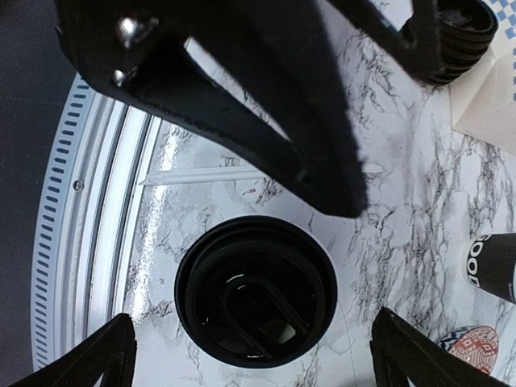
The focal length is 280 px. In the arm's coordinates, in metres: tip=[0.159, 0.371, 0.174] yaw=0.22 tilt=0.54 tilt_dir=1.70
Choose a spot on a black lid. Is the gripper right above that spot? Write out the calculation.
Black lid: at (256, 282)
Spot straight below the gripper: (249, 303)
Offset right in the picture ≈ 0.004 m
Offset up in the picture ≈ 0.011 m
Picture right, in the arm's axes = (cos(yaw), sin(yaw)) = (cos(0.22), sin(0.22)) = (0.976, 0.218)
Picture up, in the arm's axes = (-sin(yaw), cos(yaw)) = (-0.218, 0.976)
Move = offset right × picture right + offset up × picture up = 0.004 × (0.976, 0.218) + 0.011 × (-0.218, 0.976) = (0.002, 0.012) m
Goal = tip + move = (0.159, 0.371) + (0.002, 0.012) = (0.161, 0.383) m
Length of the move = √(0.002² + 0.012²) = 0.012 m
Lined up (within 0.02 m)? 0.012 < 0.02, so yes
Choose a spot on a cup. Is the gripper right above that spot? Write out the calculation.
Cup: at (489, 262)
Spot straight below the gripper: (249, 303)
Offset right in the picture ≈ 0.261 m
Offset up in the picture ≈ -0.015 m, ignoring height (the point only appears above the landing spot because of the viewpoint)
Picture right, in the arm's axes = (cos(yaw), sin(yaw)) = (cos(0.22), sin(0.22)) = (0.976, 0.218)
Picture up, in the arm's axes = (-sin(yaw), cos(yaw)) = (-0.218, 0.976)
Move = offset right × picture right + offset up × picture up = 0.261 × (0.976, 0.218) + (-0.015) × (-0.218, 0.976) = (0.258, 0.042) m
Goal = tip + move = (0.159, 0.371) + (0.258, 0.042) = (0.417, 0.413) m
Length of the move = √(0.258² + 0.042²) = 0.261 m
Lined up (within 0.02 m)? 0.261 ≥ 0.02, so no
